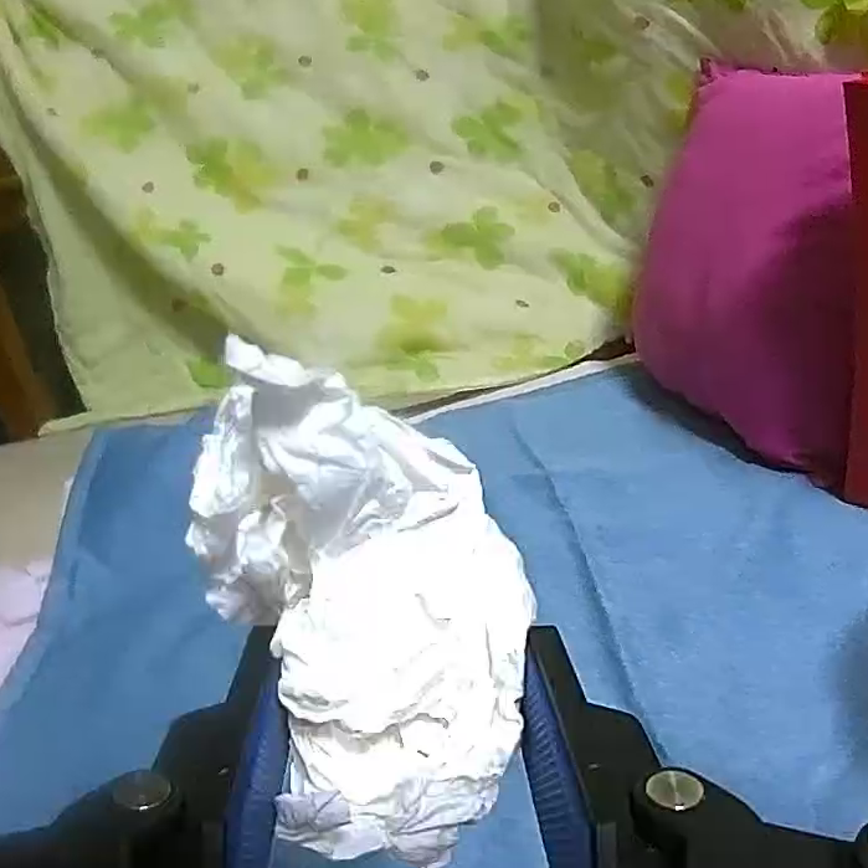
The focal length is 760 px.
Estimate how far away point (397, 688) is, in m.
0.10
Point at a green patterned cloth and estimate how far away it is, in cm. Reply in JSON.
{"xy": [345, 78], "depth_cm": 105.4}
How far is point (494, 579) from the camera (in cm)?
11.4
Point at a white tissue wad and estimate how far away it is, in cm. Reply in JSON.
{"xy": [345, 528], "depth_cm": 10.5}
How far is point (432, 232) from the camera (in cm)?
108.8
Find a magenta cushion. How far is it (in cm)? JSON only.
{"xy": [745, 281], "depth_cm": 59.9}
